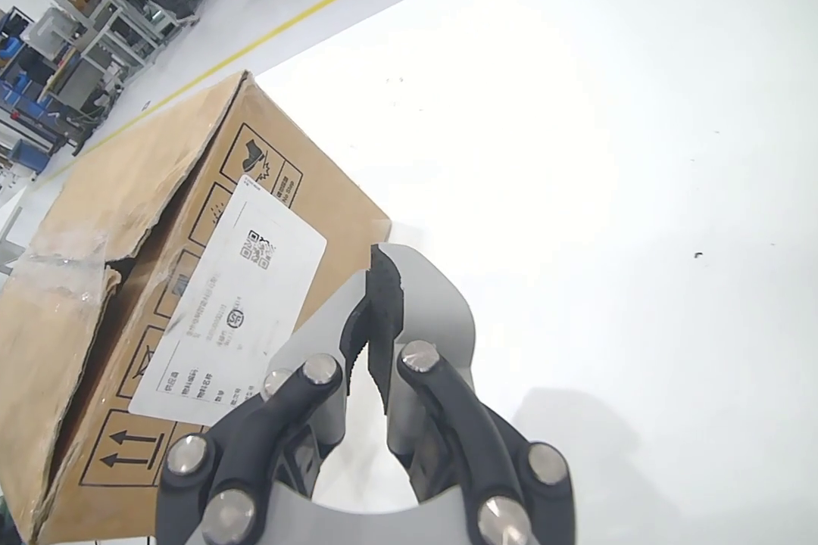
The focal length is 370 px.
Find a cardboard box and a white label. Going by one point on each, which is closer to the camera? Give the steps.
Cardboard box: pixel (70, 337), depth ≈ 16.9 cm
White label: pixel (241, 302), depth ≈ 19.8 cm
Comparison: 16.9 < 19.8
Closer: cardboard box
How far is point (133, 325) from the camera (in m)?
0.16
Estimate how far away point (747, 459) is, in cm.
14.2
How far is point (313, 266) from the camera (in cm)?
23.7
